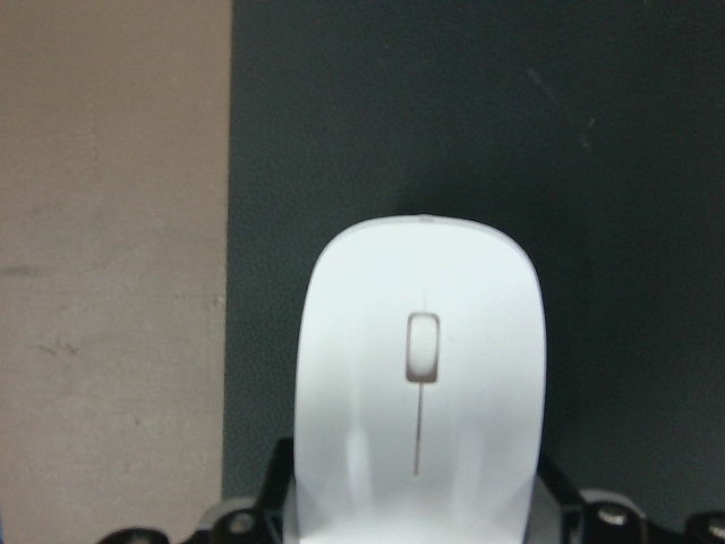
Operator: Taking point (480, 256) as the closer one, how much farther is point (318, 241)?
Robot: approximately 0.024 m
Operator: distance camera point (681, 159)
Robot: approximately 0.151 m
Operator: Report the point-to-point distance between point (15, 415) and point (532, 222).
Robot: approximately 0.176 m
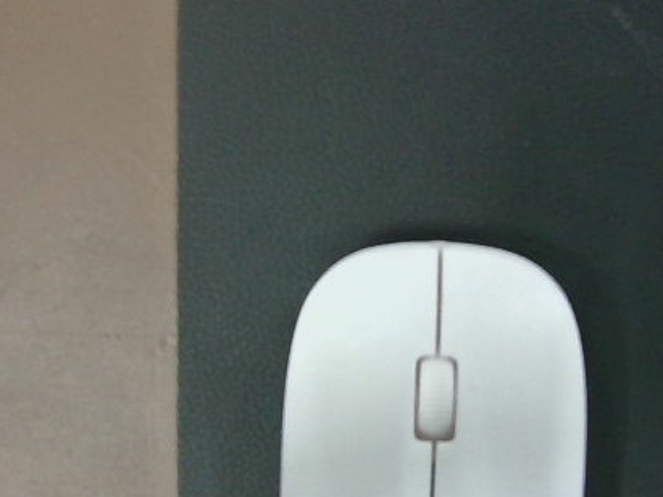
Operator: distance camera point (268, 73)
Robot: approximately 0.150 m
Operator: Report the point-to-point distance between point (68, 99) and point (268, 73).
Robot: approximately 0.040 m
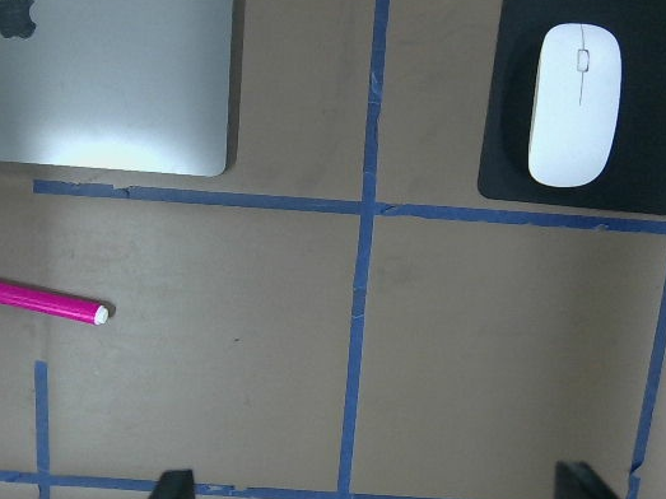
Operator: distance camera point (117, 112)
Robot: approximately 0.425 m
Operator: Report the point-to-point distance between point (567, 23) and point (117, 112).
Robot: approximately 0.326 m
